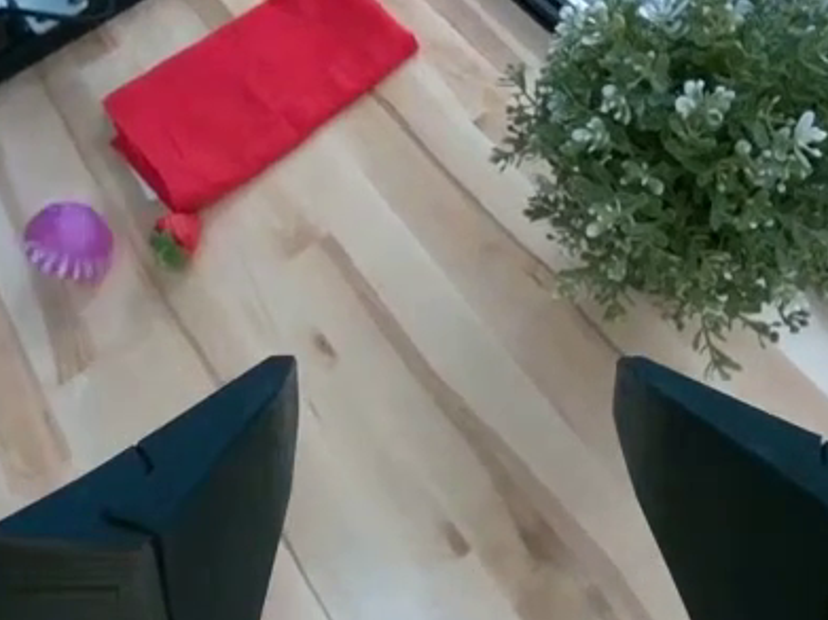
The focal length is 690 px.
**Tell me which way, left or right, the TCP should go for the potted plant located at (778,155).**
right

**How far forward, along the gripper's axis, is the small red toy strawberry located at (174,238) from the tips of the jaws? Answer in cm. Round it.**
approx. 35 cm

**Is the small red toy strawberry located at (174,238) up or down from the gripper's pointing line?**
down

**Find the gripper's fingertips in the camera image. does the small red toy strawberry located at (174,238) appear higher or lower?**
higher

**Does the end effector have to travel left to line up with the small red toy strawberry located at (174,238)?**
yes

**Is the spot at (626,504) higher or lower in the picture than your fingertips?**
lower

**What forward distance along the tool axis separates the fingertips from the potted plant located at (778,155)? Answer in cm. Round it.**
approx. 16 cm

